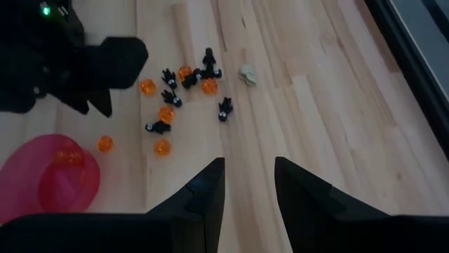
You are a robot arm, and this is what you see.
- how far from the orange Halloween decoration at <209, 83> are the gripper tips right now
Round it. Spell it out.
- Ten inches
